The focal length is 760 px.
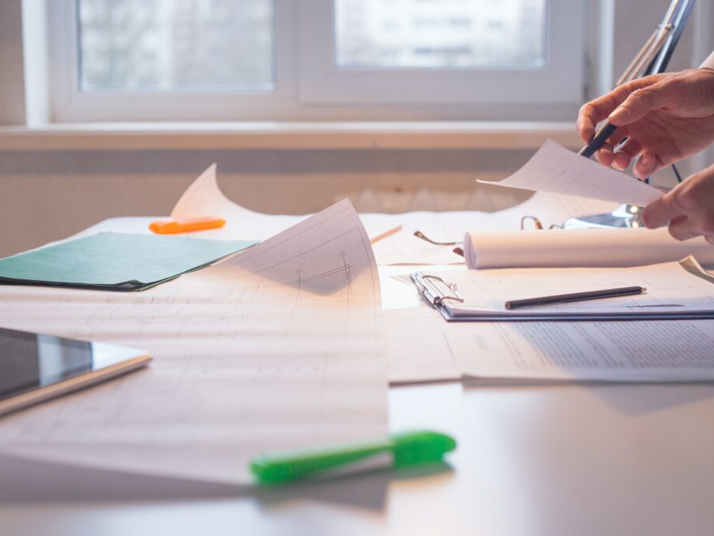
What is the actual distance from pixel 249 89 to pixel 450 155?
0.63 meters

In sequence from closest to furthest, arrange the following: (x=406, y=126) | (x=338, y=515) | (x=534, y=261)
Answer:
(x=338, y=515)
(x=534, y=261)
(x=406, y=126)

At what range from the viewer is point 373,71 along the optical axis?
85.8 inches

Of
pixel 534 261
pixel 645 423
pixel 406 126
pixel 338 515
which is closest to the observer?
pixel 338 515

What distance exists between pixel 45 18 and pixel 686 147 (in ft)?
5.97

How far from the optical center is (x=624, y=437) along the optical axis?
18.0 inches

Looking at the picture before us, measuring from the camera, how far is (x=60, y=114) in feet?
7.25

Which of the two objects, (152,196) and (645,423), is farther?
(152,196)

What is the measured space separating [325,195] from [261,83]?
0.43 m

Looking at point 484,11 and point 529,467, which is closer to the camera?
point 529,467

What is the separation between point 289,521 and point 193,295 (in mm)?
451

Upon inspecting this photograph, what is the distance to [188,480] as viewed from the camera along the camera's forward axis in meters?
0.38

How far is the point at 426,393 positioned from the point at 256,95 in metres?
1.82

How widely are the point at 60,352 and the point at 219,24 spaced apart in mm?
1822

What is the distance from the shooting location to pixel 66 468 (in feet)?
1.31

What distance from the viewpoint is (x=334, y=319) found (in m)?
0.68

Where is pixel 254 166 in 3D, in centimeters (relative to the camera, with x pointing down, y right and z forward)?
(-27, -27, 204)

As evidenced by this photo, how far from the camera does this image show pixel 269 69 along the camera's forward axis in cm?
223

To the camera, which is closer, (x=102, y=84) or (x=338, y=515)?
(x=338, y=515)

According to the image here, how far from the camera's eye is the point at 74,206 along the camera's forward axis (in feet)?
6.71

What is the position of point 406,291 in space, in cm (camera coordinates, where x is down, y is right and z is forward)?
(3, 5, 82)

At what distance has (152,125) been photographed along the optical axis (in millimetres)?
2099

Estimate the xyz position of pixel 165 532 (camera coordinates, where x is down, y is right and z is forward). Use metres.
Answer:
(0.12, -0.09, 0.35)
